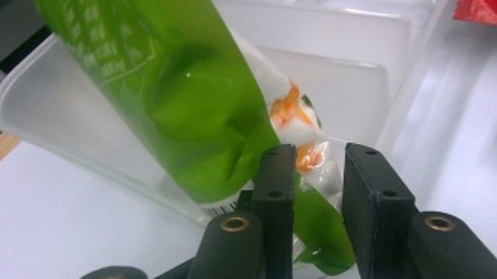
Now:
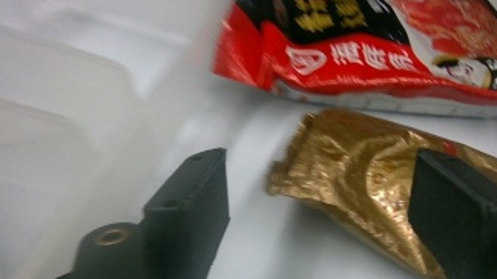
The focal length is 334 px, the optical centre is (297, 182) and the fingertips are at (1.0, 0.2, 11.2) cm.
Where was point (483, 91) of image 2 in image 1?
out of view
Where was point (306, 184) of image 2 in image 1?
out of view
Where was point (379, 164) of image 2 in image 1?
out of view
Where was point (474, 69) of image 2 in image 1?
out of view
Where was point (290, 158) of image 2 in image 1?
out of view
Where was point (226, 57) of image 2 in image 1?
[470, 0]
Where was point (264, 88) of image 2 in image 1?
out of view
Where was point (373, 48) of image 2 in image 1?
out of view
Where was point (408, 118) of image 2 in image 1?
out of view
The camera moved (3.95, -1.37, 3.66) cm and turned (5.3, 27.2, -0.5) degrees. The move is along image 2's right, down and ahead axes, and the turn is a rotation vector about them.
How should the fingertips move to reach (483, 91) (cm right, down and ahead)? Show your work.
Match in image 1: out of view, so can't triangulate
Depth: about 21.2 cm
Right of the camera: about 11.9 cm
Down from the camera: about -5.9 cm
Offset = (right, down, depth) - fingertips = (11.9, -5.9, 21.2) - (1.0, 0.2, 11.2) = (10.9, -6.1, 10.0) cm
If I closed now, would that point be between the fingertips? no
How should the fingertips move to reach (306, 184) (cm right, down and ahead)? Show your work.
Match in image 1: out of view, so can't triangulate
Depth: about 14.5 cm
Right of the camera = (x - centre x) * depth / focal length = (306 - 297) * 14.5 / 334 = 0.4 cm
Down from the camera = (y - centre y) * depth / focal length = (184 - 182) * 14.5 / 334 = 0.1 cm
Offset = (right, down, depth) - fingertips = (0.4, 0.1, 14.5) - (1.0, 0.2, 11.2) = (-0.6, -0.1, 3.3) cm
If I closed now, would that point be between the fingertips? no
